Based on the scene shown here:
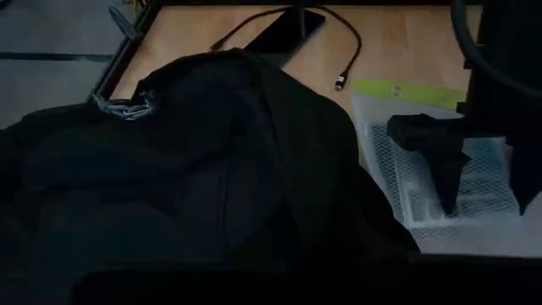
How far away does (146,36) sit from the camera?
52.8 centimetres

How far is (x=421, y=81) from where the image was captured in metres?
0.401

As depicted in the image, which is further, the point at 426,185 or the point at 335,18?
the point at 335,18

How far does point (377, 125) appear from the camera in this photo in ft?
1.148

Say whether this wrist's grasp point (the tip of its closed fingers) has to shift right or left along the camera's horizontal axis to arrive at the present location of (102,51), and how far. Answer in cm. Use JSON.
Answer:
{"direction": "left", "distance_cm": 126.4}

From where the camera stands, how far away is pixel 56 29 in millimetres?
2200

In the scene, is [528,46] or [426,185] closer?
[528,46]

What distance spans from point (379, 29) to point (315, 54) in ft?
0.405

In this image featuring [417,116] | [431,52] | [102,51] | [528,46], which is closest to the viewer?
[528,46]

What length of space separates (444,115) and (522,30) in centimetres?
15.7

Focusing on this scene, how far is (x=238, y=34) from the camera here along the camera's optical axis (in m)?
0.500

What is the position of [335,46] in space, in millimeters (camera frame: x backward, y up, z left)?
(-456, 182, -105)

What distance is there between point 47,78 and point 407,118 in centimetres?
244.5

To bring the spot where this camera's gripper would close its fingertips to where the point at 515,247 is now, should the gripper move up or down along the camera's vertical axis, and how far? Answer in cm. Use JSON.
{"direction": "down", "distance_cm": 7.2}

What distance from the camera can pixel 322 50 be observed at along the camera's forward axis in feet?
1.491

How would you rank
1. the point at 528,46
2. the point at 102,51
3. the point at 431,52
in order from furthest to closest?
the point at 102,51 → the point at 431,52 → the point at 528,46

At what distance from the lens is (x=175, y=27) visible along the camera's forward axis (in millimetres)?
530

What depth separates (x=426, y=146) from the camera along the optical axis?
24.1 cm

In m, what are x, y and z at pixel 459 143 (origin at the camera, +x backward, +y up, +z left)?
(-0.240, 0.010, -0.165)

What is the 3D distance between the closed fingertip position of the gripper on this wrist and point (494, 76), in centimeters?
21.2

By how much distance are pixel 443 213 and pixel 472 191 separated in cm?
4.2

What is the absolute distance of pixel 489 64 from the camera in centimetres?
21.1

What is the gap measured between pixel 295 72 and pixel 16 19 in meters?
3.085

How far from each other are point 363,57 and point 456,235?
0.292m

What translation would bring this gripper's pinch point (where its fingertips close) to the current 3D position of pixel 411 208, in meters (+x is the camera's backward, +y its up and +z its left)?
(-0.178, -0.037, -0.136)

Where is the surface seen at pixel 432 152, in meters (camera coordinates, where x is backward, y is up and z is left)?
(-0.245, 0.002, -0.143)

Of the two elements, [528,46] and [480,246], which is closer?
[528,46]
